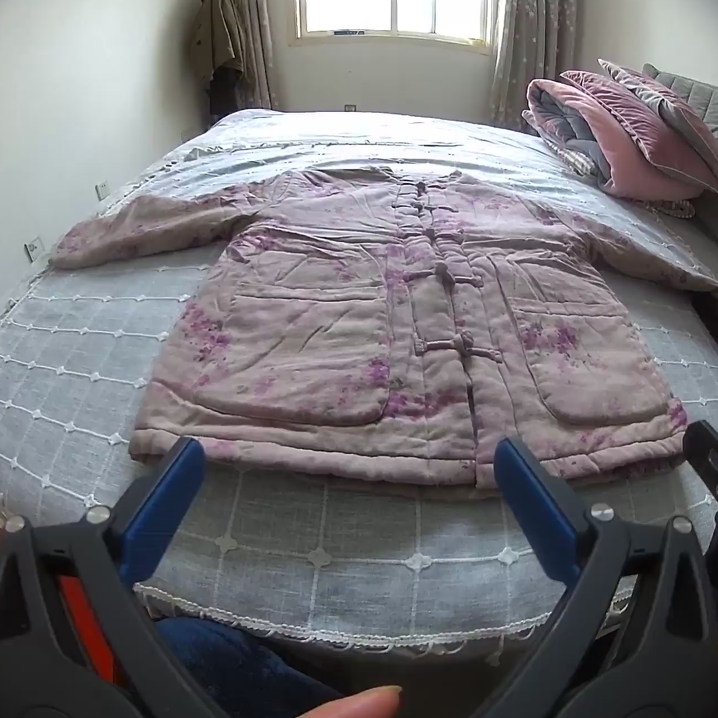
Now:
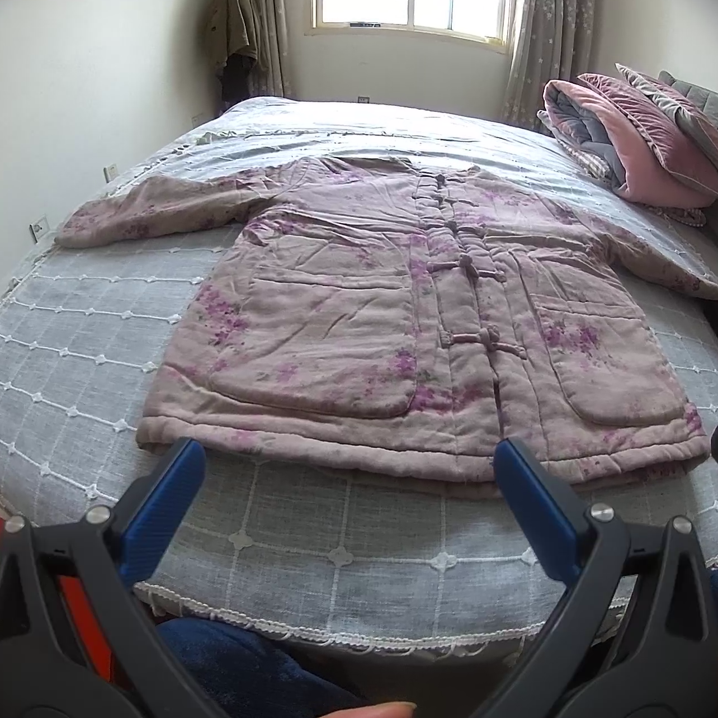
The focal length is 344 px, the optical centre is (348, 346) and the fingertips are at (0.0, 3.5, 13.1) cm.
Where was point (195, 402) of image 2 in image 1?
[182, 415]
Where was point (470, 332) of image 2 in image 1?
[444, 339]
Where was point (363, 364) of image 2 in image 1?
[336, 374]
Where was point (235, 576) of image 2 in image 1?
[221, 577]
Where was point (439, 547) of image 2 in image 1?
[414, 548]
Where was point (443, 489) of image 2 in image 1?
[417, 492]
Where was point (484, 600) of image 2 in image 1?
[460, 600]
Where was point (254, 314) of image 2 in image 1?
[235, 330]
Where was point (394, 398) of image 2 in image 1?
[366, 406]
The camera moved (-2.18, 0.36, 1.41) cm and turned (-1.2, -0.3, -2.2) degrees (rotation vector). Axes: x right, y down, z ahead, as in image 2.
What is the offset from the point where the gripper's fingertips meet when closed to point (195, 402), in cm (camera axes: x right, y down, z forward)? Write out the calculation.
In image 1: (182, 415)
Lens distortion: too large to triangulate
Depth ≈ 26.2 cm
Right of the camera ≈ -12.7 cm
Down from the camera ≈ 4.7 cm
From the fingertips = (right, down, depth) − fingertips = (-12.7, 4.7, 26.2) − (0.0, 3.5, 13.1) = (-12.7, 1.2, 13.1) cm
Between the fingers? no
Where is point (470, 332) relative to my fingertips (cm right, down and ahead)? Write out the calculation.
In image 1: (444, 339)
Lens distortion: too large to triangulate
Depth ≈ 33.7 cm
Right of the camera ≈ 12.5 cm
Down from the camera ≈ -1.3 cm
From the fingertips = (right, down, depth) − fingertips = (12.5, -1.3, 33.7) − (0.0, 3.5, 13.1) = (12.5, -4.8, 20.6) cm
Between the fingers? no
